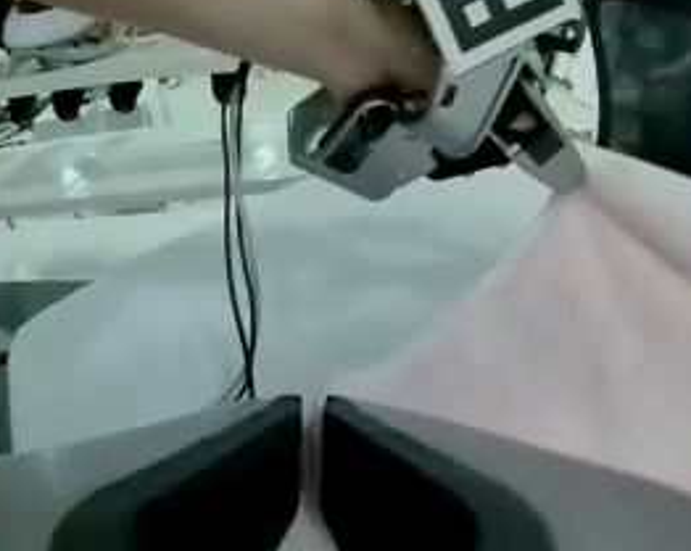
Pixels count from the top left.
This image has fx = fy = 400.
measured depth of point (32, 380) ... 19.7cm
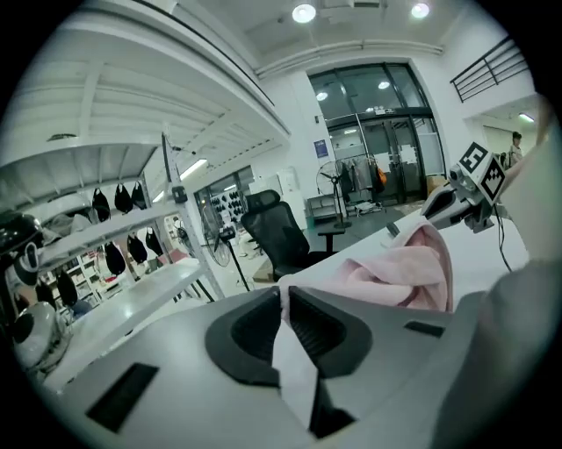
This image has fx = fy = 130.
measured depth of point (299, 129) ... 304.6cm
